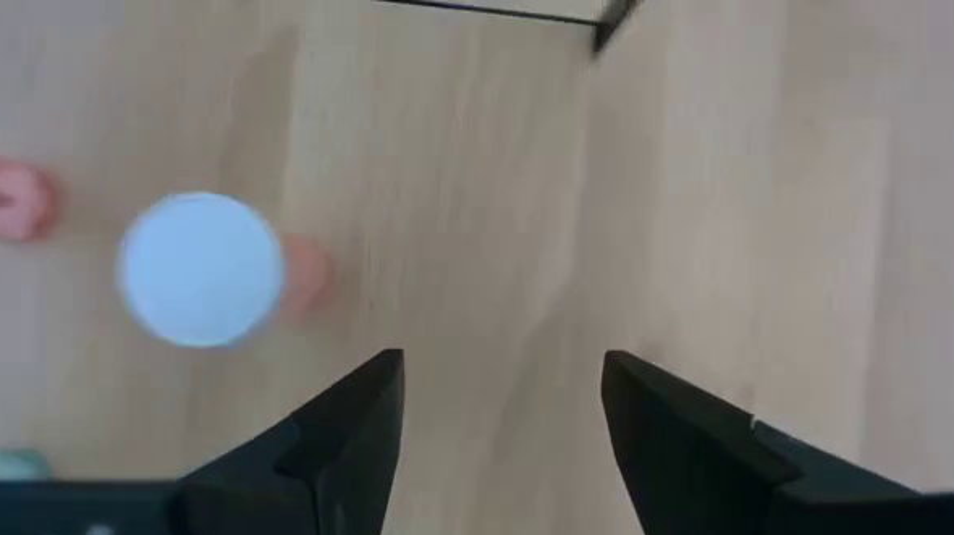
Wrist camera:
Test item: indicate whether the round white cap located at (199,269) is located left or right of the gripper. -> left
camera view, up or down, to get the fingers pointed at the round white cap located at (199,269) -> up
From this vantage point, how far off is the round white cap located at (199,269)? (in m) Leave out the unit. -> 0.089
